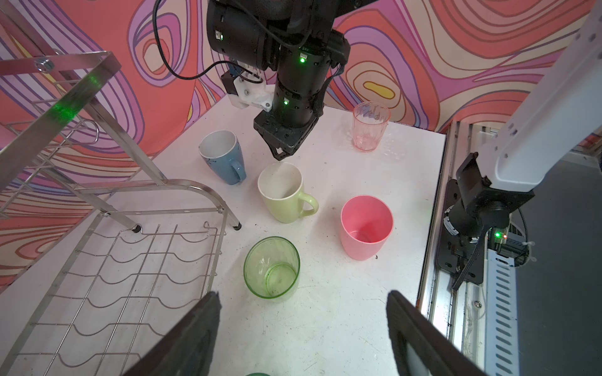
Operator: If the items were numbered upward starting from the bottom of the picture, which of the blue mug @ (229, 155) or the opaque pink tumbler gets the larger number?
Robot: the blue mug
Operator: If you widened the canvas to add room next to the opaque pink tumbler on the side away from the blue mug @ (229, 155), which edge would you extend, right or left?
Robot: right
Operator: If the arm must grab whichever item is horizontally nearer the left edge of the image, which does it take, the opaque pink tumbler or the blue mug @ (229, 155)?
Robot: the blue mug
